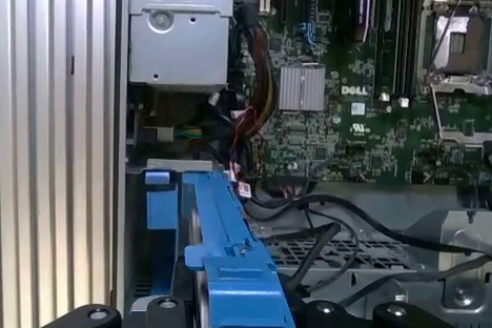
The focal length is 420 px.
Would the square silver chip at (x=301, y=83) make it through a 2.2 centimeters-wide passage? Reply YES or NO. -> NO
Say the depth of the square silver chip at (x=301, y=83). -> ~0.41 meters
